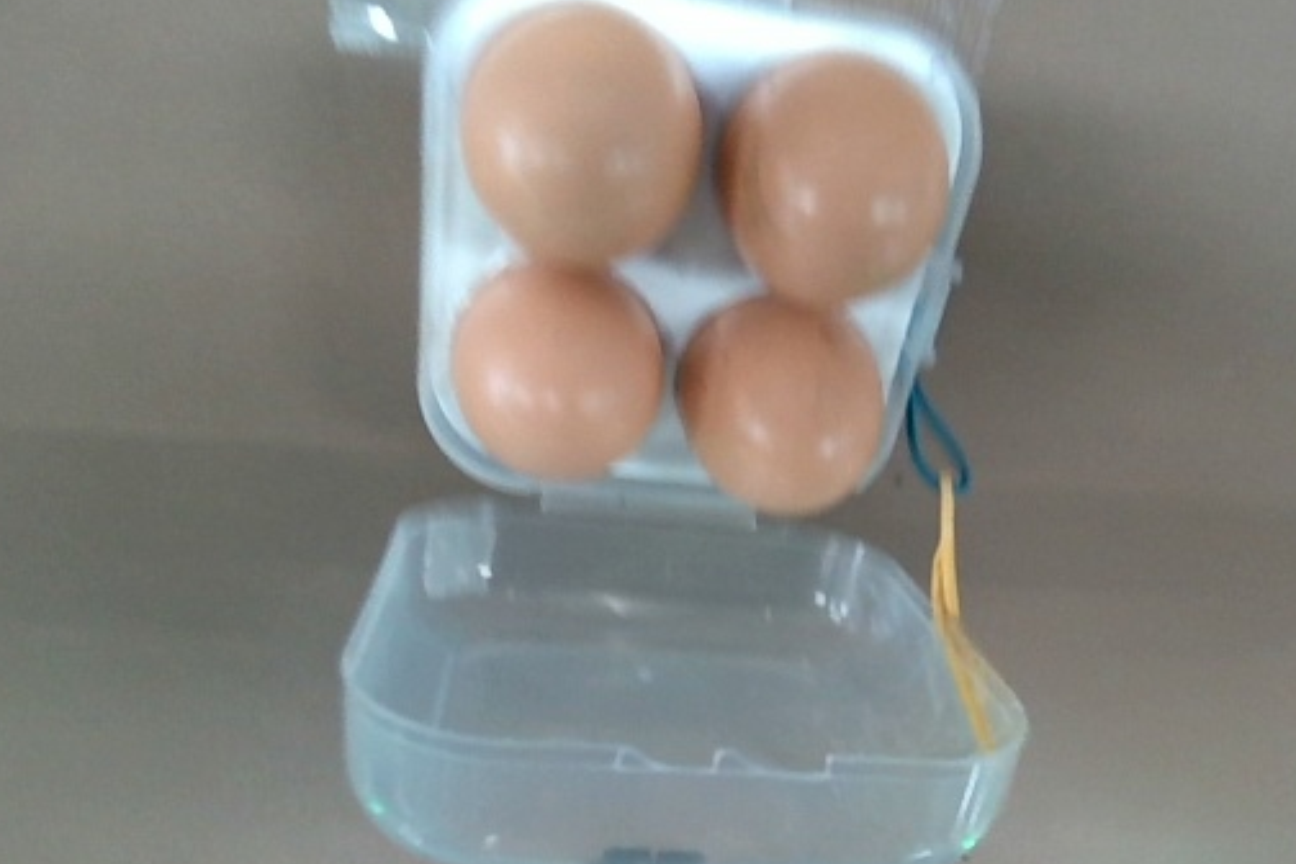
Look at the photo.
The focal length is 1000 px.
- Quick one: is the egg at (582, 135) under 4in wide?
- Yes
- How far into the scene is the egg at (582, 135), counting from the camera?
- 17.7cm
